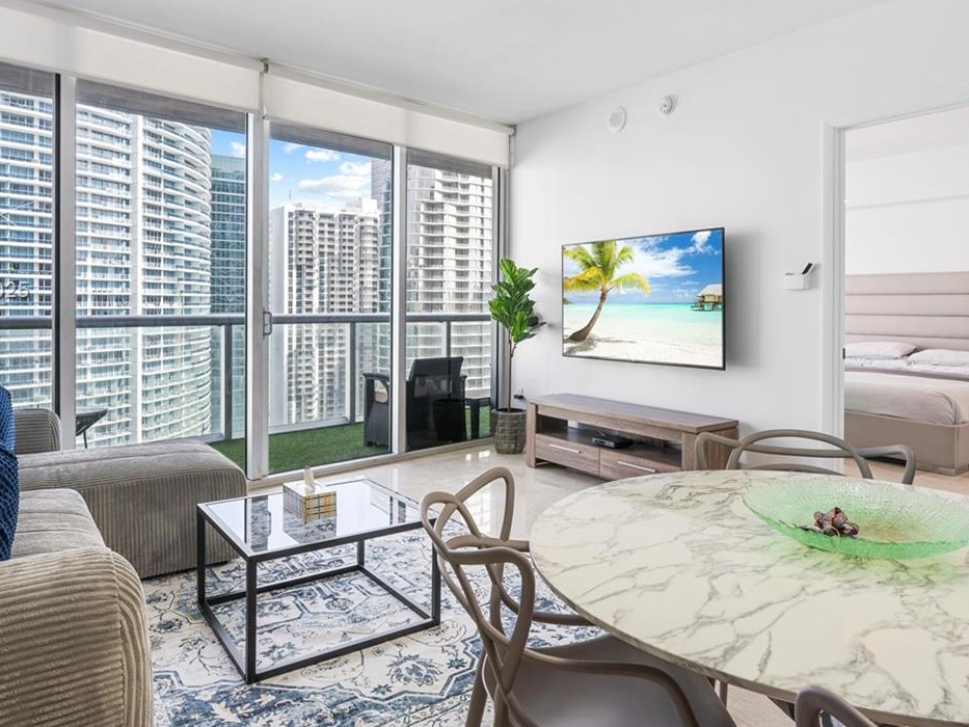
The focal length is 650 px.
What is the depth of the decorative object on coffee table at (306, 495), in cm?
237.1
